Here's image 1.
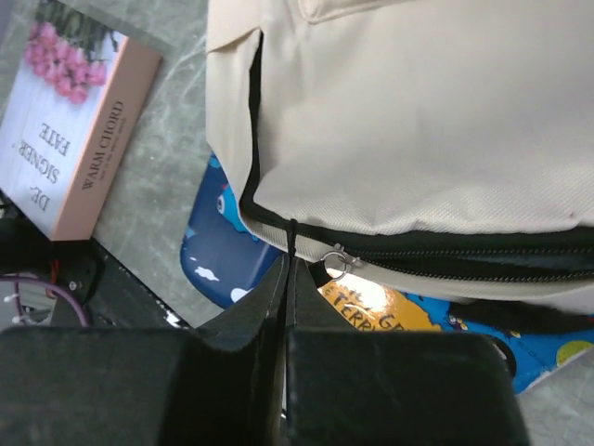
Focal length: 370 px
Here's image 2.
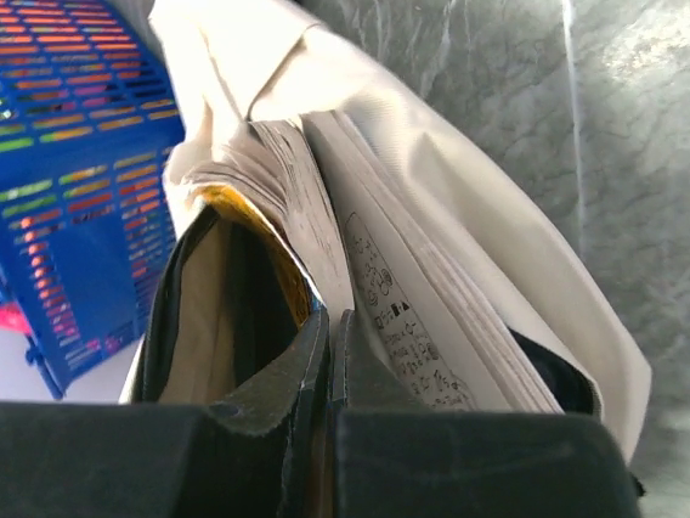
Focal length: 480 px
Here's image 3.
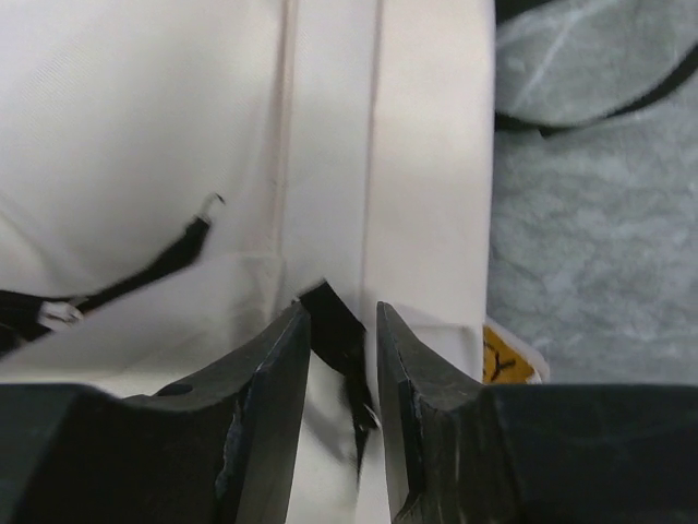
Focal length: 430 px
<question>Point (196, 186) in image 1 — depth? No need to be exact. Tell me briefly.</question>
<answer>Roughly 35 centimeters.</answer>
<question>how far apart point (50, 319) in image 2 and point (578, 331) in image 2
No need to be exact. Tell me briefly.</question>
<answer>I get 47 centimeters.</answer>
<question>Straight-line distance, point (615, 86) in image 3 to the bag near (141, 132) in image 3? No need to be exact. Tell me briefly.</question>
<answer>Somewhere around 20 centimeters.</answer>
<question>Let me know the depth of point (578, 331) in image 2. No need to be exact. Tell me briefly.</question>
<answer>I'd say 18 centimeters.</answer>
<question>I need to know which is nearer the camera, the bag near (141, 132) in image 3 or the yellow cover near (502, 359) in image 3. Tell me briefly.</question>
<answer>The bag, I think.</answer>
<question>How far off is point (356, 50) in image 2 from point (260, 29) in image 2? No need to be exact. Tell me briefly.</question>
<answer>Straight line: 6 centimeters.</answer>
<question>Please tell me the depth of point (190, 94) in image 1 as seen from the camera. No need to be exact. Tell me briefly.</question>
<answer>Somewhere near 35 centimeters.</answer>
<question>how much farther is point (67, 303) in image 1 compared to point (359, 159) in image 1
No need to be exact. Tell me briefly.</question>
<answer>That's about 21 centimeters.</answer>
